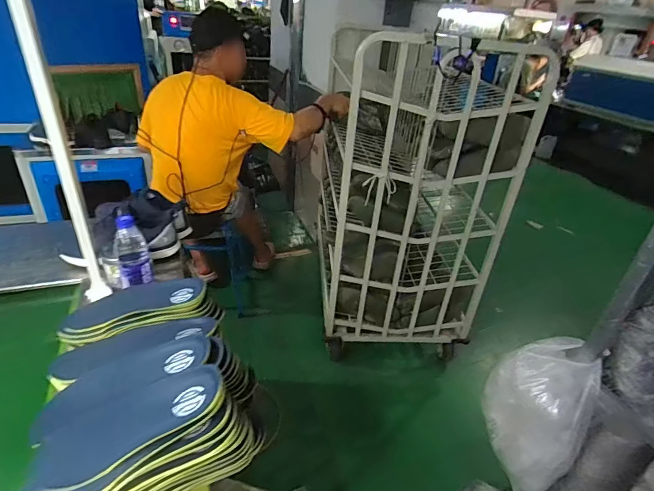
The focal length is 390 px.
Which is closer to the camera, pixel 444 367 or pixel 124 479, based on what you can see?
pixel 124 479

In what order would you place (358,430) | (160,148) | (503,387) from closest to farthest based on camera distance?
1. (503,387)
2. (160,148)
3. (358,430)

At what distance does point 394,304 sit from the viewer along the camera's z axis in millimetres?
1566

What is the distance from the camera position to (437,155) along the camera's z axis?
1226mm

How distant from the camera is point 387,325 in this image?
1.601 meters

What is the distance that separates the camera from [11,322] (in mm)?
855

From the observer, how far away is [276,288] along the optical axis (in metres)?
2.050

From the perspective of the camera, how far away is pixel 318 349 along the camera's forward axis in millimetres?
1671

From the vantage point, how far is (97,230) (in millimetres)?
974

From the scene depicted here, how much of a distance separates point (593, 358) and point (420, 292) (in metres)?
0.636

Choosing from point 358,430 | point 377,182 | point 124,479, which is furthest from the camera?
point 358,430

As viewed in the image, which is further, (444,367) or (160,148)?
(444,367)

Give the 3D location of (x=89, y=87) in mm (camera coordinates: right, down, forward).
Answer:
(-1252, -832, 2032)

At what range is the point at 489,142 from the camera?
47.33 inches

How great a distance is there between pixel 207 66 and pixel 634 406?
1627mm

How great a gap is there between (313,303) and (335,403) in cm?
46.7

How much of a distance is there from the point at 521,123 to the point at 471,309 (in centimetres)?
80.7

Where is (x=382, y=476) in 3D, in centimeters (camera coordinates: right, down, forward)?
(19.8, 83.0, 138.3)

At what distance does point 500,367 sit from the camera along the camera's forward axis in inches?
42.05

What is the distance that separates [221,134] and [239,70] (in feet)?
0.965

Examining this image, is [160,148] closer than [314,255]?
Yes

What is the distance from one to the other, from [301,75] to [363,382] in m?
1.747

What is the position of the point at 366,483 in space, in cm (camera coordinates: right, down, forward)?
(14.1, 85.8, 139.0)
